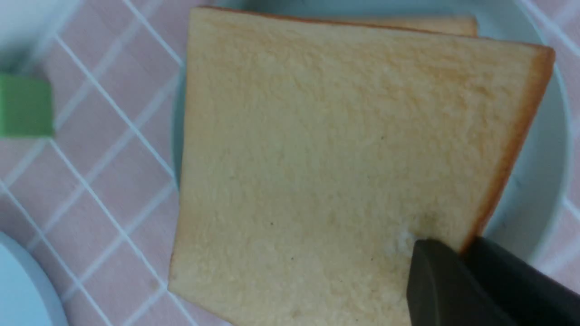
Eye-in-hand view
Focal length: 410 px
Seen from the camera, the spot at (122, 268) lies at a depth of 25.5 cm.
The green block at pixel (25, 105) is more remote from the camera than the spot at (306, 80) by 12.7 cm.
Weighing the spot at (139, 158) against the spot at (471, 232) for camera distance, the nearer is the spot at (471, 232).
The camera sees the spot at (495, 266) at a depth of 9.9 cm.
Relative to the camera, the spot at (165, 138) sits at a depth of 24.4 cm.
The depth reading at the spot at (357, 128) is 10.9 cm.
